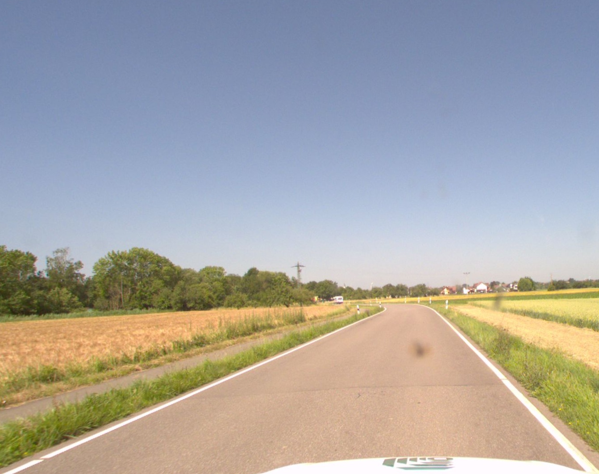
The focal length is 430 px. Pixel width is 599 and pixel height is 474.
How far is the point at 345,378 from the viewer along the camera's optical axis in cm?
781

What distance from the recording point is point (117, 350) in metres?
15.4

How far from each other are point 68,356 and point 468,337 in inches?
494

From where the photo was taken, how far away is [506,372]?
288 inches

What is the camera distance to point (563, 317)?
22.1 metres

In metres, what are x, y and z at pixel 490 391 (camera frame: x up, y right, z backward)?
(-2.31, 2.91, -5.98)

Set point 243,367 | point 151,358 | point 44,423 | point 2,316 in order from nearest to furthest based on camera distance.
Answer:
point 44,423
point 243,367
point 151,358
point 2,316

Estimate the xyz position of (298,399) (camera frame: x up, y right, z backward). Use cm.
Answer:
(-245, 1, -667)

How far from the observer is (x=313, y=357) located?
1163 centimetres

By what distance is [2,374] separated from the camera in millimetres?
11712

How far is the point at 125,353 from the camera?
15419 millimetres

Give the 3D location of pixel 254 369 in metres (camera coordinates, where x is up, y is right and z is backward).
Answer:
(-3.05, -0.97, -10.44)

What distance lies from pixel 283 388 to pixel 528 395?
412cm

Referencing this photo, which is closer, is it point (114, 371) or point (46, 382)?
point (46, 382)

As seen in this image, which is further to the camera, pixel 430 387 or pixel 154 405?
pixel 154 405

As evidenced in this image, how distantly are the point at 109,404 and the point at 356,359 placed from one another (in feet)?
16.9

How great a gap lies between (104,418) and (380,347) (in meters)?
7.44

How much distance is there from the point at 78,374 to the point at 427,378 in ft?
32.4

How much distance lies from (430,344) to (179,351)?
9.42 m

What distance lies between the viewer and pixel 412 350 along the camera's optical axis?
442 inches

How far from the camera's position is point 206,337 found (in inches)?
797

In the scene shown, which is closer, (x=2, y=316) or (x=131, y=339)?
(x=131, y=339)

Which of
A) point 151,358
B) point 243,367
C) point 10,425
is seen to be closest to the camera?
point 10,425
